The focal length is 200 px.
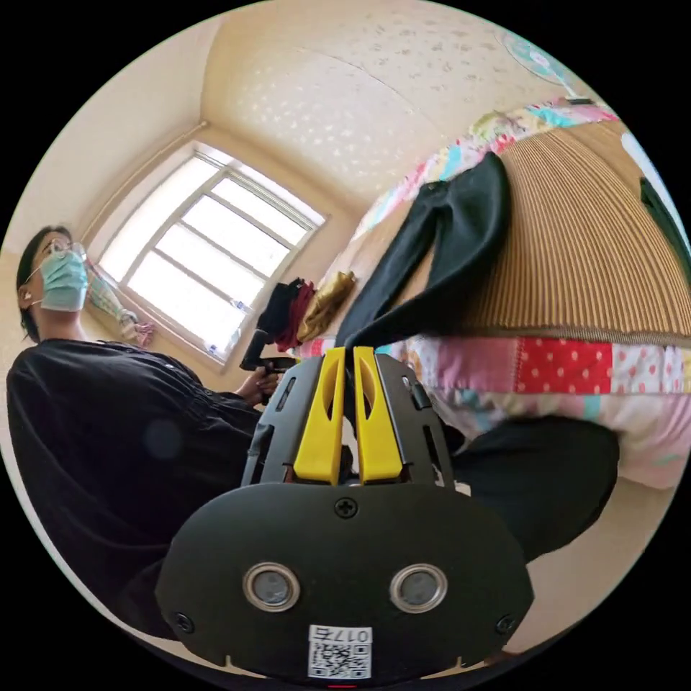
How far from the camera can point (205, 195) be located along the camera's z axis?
1.368 metres

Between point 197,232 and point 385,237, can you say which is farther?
point 197,232

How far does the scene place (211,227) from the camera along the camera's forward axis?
1.461 m

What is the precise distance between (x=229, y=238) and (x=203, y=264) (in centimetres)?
34.8

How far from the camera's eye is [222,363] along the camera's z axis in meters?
1.500

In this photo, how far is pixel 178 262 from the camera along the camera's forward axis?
4.459 feet

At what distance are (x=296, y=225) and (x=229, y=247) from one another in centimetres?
73.0

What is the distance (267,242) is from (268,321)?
53.87 inches

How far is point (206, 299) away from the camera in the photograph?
152.0cm

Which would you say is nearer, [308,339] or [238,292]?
[308,339]

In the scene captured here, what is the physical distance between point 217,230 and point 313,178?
1.094 metres

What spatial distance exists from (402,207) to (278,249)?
1.416m

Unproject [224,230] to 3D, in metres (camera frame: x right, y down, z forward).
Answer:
(-1.162, -1.155, 1.526)

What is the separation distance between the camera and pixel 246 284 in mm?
1681

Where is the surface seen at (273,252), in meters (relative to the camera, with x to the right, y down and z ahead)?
(-0.701, -0.969, 1.769)

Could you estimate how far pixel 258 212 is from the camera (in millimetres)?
1657

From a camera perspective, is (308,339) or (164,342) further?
(164,342)

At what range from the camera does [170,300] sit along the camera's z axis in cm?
136.2

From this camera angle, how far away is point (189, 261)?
1.413 meters

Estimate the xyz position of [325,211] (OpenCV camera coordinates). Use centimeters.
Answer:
(-19.9, -140.7, 174.3)

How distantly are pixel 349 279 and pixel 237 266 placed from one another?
1.459 m
